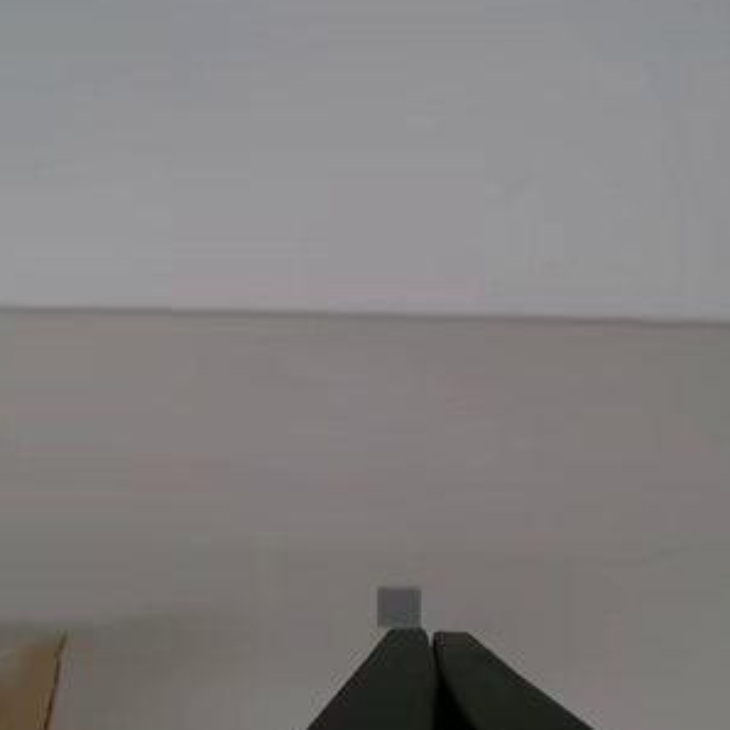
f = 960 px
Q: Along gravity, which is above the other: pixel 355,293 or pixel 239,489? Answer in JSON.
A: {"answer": "pixel 355,293"}
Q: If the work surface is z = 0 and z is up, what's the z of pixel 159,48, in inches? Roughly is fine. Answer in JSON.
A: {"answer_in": 8}
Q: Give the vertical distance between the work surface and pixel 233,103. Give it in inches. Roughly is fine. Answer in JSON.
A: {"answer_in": 7}
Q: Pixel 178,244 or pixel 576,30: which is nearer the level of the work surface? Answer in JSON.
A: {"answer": "pixel 178,244"}
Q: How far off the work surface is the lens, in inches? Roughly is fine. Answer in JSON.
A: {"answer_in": 19}
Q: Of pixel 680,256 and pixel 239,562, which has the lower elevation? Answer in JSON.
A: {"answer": "pixel 239,562"}
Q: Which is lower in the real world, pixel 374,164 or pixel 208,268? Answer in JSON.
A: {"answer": "pixel 208,268"}
